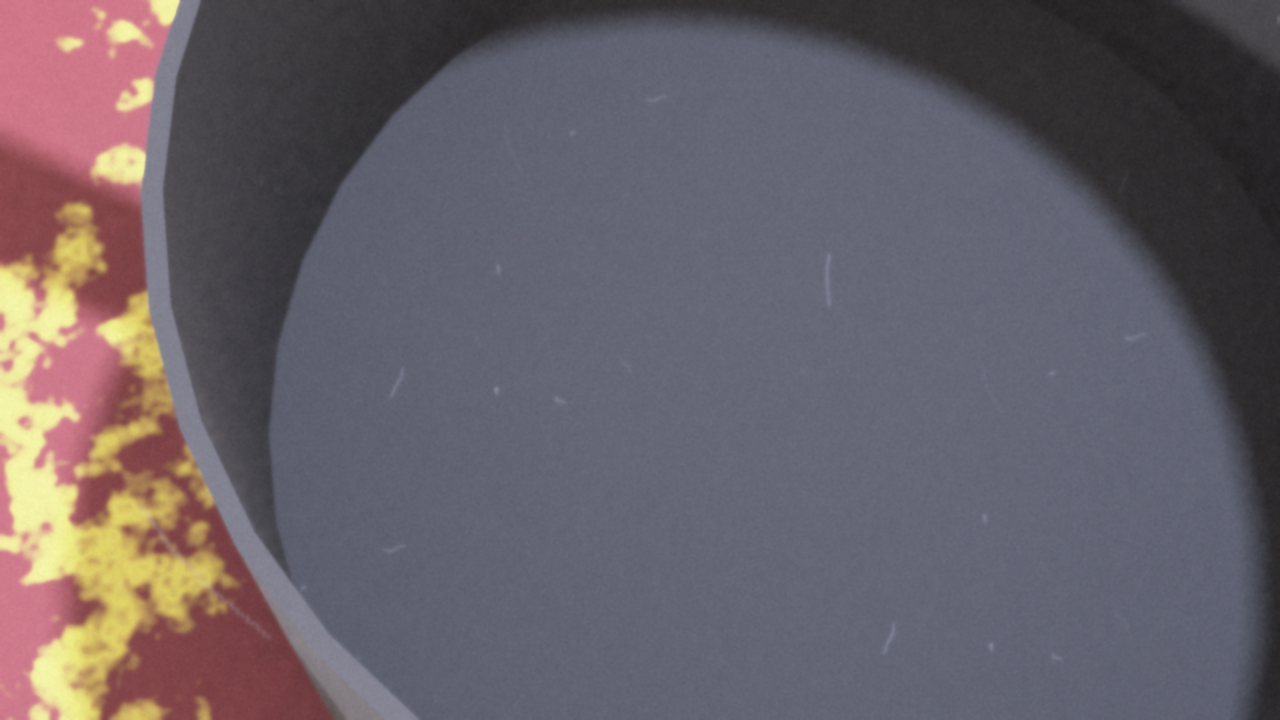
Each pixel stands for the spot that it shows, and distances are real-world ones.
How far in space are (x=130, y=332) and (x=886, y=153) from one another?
0.14 metres

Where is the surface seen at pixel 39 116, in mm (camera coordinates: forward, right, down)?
(490, -111, -45)

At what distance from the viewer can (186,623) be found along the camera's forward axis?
46.0cm

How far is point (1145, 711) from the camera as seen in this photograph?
0.46m

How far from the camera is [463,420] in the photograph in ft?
1.54

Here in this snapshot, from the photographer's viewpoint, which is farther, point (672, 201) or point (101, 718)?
point (672, 201)

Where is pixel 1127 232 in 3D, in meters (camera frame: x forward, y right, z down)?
(0.485, 0.089, -0.023)

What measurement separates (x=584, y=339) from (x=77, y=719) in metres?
0.11

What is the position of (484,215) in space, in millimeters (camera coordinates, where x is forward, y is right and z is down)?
(482, -28, -26)

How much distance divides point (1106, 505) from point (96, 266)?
18.6 cm

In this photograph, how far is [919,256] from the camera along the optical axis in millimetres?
482

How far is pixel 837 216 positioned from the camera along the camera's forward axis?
484 millimetres

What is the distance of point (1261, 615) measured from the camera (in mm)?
462

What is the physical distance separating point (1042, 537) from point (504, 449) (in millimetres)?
96

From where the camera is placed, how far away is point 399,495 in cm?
46.5

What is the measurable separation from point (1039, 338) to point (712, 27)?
0.276ft

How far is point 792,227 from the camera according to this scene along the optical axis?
483mm

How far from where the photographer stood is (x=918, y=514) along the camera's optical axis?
0.47 m

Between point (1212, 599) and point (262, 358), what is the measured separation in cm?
17.0
